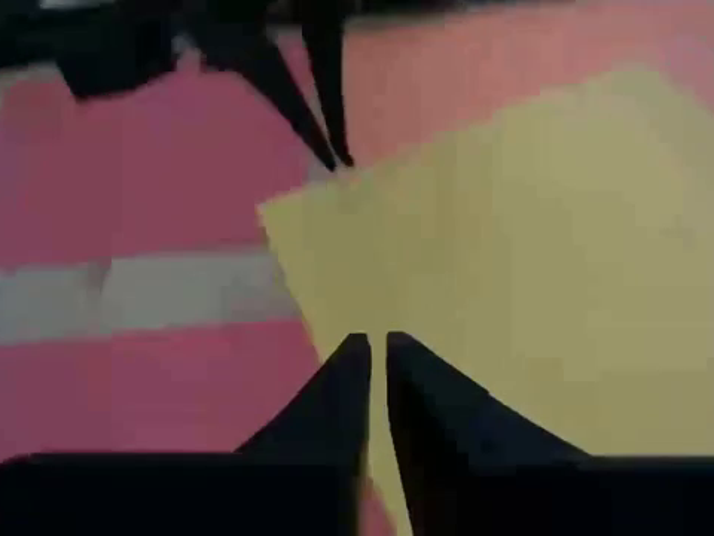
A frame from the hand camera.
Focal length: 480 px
The depth of the spot at pixel (418, 328) is 271 mm.
The depth of the spot at pixel (383, 233) is 309 mm.
The depth of the spot at pixel (217, 292) is 297 mm.
The depth of the spot at pixel (313, 249) is 309 mm.
The depth of the spot at pixel (493, 392) is 246 mm.
The depth of the spot at pixel (568, 310) is 267 mm.
